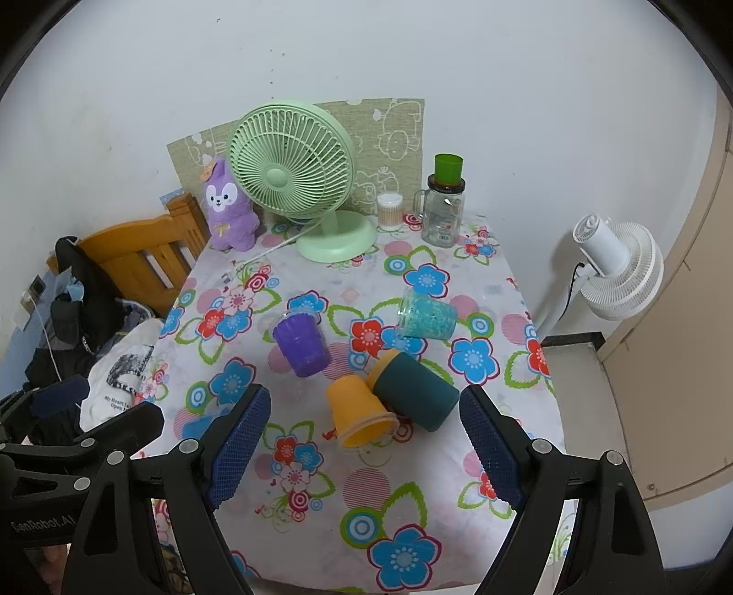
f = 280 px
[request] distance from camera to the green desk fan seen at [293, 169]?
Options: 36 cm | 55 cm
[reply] 36 cm
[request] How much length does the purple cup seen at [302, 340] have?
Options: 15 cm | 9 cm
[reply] 9 cm
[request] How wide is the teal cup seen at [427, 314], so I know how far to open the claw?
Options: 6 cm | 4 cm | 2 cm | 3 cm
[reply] 6 cm
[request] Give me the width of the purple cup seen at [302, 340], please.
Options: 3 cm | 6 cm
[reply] 6 cm
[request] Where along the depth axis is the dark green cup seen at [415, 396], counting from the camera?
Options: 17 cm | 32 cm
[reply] 32 cm
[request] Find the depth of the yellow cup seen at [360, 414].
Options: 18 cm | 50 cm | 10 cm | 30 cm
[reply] 30 cm
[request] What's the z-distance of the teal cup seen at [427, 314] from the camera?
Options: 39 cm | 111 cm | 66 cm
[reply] 39 cm
